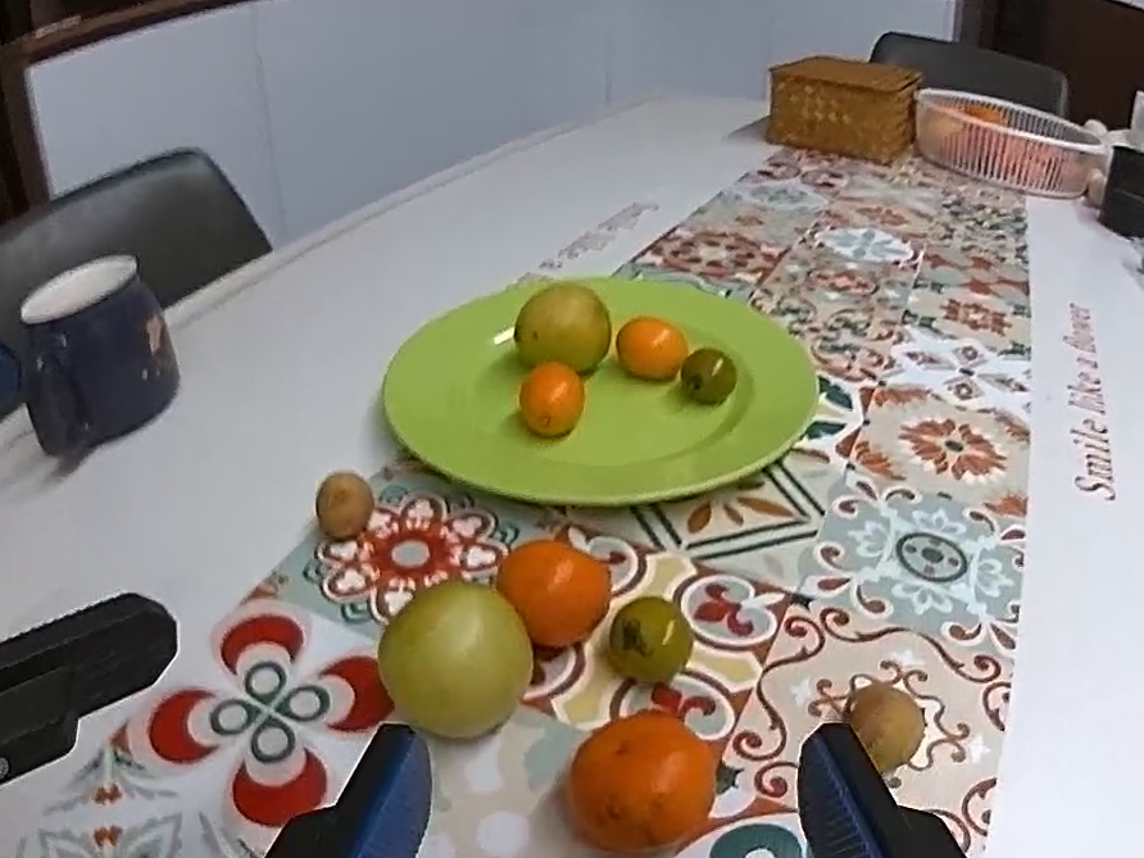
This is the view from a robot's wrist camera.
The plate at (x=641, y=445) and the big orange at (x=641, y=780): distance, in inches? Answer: approx 7.8 in
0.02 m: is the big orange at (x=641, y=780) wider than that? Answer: yes
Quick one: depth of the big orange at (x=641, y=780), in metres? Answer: Approximately 0.206 m.
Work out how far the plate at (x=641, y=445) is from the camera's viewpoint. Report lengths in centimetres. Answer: 37.2 cm or so.
